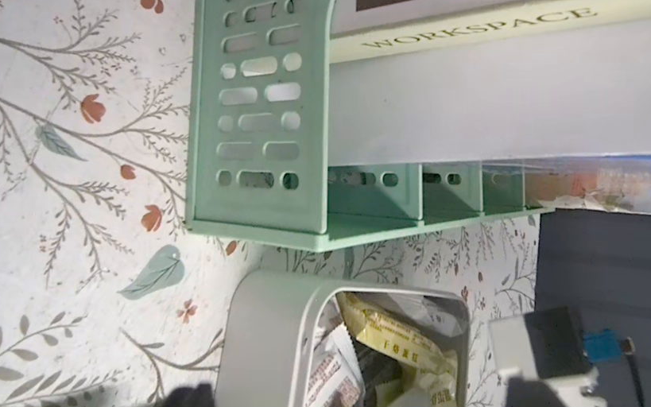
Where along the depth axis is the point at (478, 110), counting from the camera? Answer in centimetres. 21.7 cm
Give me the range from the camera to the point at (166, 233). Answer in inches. 10.6 in
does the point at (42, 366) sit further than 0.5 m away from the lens no
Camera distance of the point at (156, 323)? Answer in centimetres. 27.1 cm
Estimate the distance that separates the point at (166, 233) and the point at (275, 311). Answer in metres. 0.066 m
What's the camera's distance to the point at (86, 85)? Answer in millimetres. 232 mm
